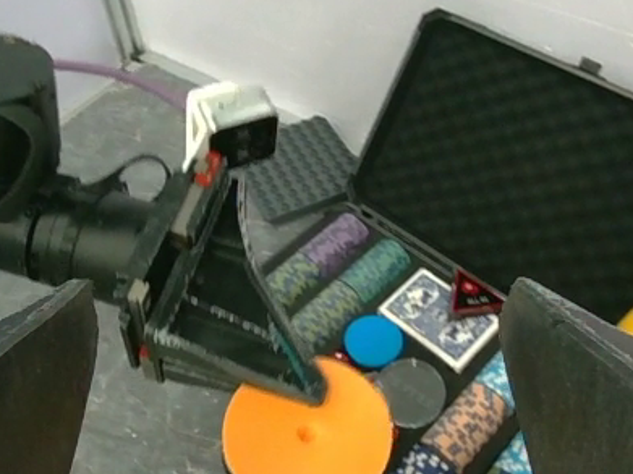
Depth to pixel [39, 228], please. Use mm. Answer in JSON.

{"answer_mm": 334}

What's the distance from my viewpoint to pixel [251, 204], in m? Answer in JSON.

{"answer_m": 0.804}

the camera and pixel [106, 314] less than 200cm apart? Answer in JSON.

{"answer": true}

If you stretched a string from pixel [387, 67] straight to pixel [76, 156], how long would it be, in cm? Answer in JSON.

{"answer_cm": 40.4}

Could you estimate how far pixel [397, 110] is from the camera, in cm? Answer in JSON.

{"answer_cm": 70.0}

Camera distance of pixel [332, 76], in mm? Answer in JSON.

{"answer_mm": 836}

